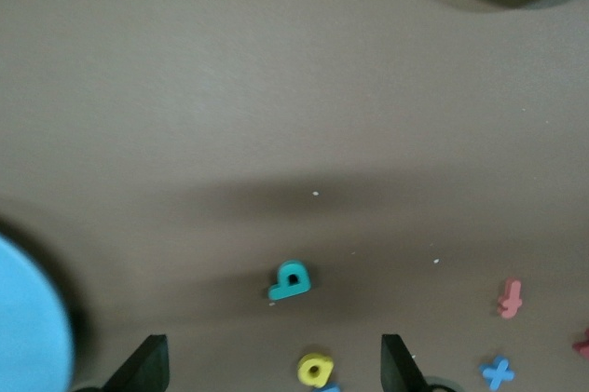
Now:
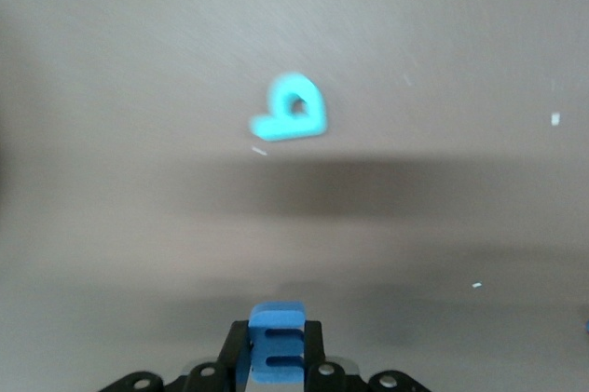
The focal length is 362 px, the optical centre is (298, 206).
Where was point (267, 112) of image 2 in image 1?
[276, 283]
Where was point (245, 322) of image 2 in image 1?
on the gripper
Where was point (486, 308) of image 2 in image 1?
[420, 370]
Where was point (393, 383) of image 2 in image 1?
on the gripper
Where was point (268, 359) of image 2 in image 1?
moved
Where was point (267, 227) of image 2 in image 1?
[282, 348]
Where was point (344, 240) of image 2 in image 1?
[330, 347]
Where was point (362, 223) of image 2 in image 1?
[339, 335]
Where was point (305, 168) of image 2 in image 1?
[301, 310]
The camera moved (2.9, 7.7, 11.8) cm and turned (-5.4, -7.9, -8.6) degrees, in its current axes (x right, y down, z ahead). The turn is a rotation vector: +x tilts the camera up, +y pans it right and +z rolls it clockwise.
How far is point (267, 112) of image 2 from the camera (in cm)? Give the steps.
In image 1: (276, 283)
Lens distortion: small
With the camera's turn undone = (276, 283) rotated by (5.4, 7.9, 8.6) degrees = (317, 248)
Shift in y = 248 - 112 = 136 px
Pixels from centre = 248 - 206 = 42 px
Depth = (focal length × move down - pixels from centre × move ahead) / shift = (362 × 7.7 - 42 × 11.8) / 136 = (2787.4 - 495.6) / 136 = 2291.8 / 136 = 16.9 cm
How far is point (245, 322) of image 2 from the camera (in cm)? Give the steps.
In image 1: it moves with the camera, so can't triangulate
Depth ≈ 15.9 cm
